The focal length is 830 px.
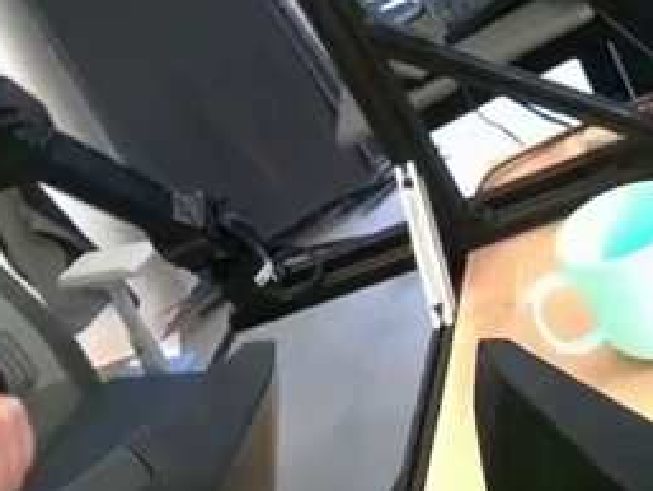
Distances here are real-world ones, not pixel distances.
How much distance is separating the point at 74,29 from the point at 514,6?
2540 millimetres

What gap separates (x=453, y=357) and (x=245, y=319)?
32.5cm

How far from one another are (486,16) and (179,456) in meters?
1.18

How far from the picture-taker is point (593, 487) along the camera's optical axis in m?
0.07

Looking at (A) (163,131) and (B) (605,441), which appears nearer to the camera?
(B) (605,441)

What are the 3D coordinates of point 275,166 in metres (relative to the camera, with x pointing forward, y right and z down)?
(3.569, -0.221, -0.341)

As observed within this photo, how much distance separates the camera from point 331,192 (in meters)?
3.65

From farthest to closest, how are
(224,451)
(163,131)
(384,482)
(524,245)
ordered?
1. (163,131)
2. (524,245)
3. (384,482)
4. (224,451)

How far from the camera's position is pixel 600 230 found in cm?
55.5

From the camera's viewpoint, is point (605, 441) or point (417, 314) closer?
point (605, 441)

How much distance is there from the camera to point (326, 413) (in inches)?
28.03

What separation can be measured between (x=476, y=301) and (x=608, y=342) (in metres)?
0.16

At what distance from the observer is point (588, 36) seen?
1032 millimetres

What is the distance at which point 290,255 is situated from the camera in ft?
3.10

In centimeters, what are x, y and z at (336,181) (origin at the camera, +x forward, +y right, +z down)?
(365.0, 4.3, -28.1)

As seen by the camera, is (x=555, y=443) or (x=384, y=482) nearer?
(x=555, y=443)

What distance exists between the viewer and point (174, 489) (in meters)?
0.07

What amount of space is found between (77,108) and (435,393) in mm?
3114

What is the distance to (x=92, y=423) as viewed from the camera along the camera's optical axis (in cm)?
173.1

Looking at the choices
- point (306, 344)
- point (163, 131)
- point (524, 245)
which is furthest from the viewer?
point (163, 131)

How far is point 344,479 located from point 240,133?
2.99 meters

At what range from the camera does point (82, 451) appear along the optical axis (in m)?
1.65

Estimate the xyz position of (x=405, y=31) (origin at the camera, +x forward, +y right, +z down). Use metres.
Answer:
(0.726, 0.069, -0.188)
